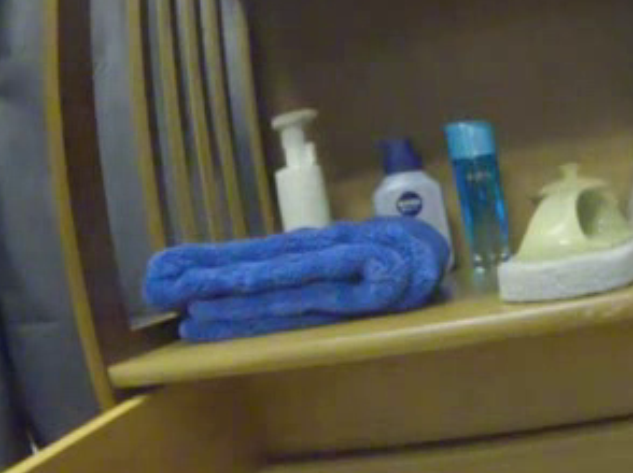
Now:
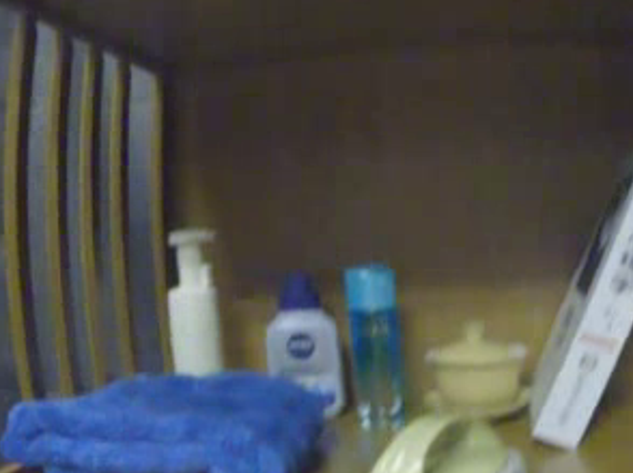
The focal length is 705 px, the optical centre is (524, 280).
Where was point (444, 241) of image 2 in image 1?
[527, 107]
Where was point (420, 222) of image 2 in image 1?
[503, 92]
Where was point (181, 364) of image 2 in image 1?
[297, 225]
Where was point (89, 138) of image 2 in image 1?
[192, 34]
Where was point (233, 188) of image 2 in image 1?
[321, 84]
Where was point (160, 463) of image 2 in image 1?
[315, 267]
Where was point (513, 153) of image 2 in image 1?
[577, 24]
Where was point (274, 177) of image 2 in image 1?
[360, 69]
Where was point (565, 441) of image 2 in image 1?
out of view
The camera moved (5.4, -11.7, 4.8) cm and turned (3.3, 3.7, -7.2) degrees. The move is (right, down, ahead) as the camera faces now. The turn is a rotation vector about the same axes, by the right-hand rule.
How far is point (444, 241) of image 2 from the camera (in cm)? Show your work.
Match in image 1: (527, 107)
Lens distortion: too large to triangulate
Depth ≈ 64.3 cm
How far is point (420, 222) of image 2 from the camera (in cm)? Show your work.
Match in image 1: (503, 92)
Lens distortion: too large to triangulate
Depth ≈ 64.1 cm
